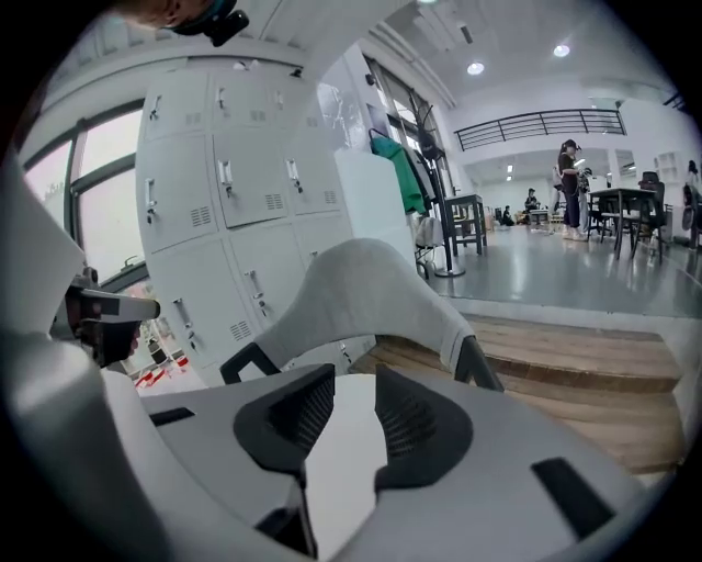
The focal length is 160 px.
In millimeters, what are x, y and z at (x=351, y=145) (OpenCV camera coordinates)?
(-18, -893, 898)

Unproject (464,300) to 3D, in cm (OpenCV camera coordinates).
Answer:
(74.2, 11.7, 99.6)

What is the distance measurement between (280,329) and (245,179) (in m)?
0.60

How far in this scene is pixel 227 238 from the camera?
526mm

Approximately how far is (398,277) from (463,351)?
21.8 centimetres

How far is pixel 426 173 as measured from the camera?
1.46 m

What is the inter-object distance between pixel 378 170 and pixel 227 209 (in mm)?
897

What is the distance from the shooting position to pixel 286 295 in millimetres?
701

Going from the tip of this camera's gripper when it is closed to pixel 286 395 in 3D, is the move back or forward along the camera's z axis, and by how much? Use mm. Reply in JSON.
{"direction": "back", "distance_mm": 40}

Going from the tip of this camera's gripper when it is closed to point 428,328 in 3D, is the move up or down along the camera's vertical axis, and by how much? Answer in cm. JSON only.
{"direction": "down", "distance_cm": 4.8}

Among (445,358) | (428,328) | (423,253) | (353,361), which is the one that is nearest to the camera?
(445,358)

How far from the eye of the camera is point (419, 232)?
7.333 ft

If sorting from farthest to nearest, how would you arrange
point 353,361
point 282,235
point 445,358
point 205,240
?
point 353,361 → point 282,235 → point 205,240 → point 445,358

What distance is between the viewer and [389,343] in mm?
1096

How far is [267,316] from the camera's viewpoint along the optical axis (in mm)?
647

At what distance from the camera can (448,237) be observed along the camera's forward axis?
143.5cm

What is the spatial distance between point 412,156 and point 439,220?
3.411 feet

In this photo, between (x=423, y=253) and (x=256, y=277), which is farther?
(x=423, y=253)

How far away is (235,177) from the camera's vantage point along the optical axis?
1.664ft

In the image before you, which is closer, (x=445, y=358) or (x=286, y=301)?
(x=445, y=358)

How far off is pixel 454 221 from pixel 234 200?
239.5 centimetres

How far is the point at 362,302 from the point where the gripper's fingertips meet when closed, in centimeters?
36.3

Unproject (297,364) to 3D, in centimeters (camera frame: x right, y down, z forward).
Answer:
(-27.8, 40.5, 74.6)

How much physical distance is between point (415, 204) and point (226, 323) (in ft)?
5.55

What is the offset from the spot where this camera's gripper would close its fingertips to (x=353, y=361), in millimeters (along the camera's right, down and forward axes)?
(4, 449, 891)

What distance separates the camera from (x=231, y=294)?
552 millimetres

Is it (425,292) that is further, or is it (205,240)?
(205,240)
